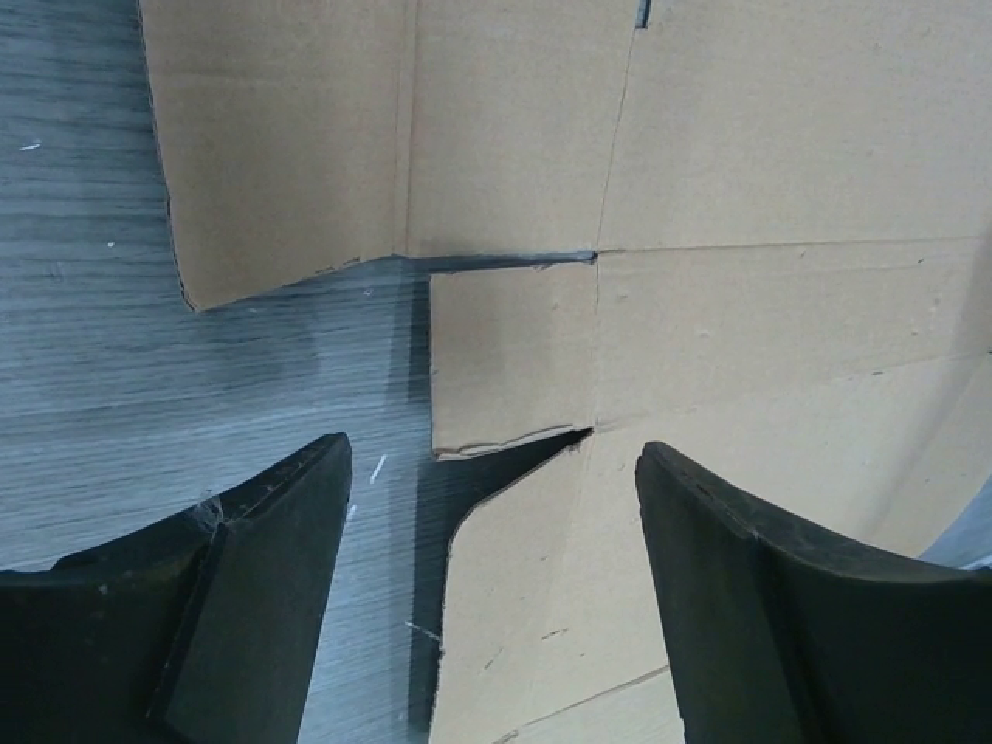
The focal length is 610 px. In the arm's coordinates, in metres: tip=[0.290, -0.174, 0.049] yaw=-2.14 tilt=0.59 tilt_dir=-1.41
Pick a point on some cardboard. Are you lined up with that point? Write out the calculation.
Cardboard: pixel (769, 166)
Going straight down, the gripper lands at: (448, 397)
Gap right in the picture ~ 0.120 m
Gap up in the picture ~ 0.053 m
Picture right, in the arm's axes = (cos(yaw), sin(yaw)) = (cos(-2.14), sin(-2.14)) = (-0.539, -0.842)
Picture up, in the arm's axes = (-sin(yaw), cos(yaw)) = (0.842, -0.539)
Move = gap right * picture right + gap up * picture up = 0.120 * (-0.539, -0.842) + 0.053 * (0.842, -0.539) = (-0.020, -0.130) m
Goal = tip + move = (0.290, -0.174) + (-0.020, -0.130) = (0.270, -0.304) m
Distance to move = sqrt((-0.020)**2 + (-0.130)**2) = 0.132 m
Lined up (within 0.02 m)? 0.132 >= 0.02, so no
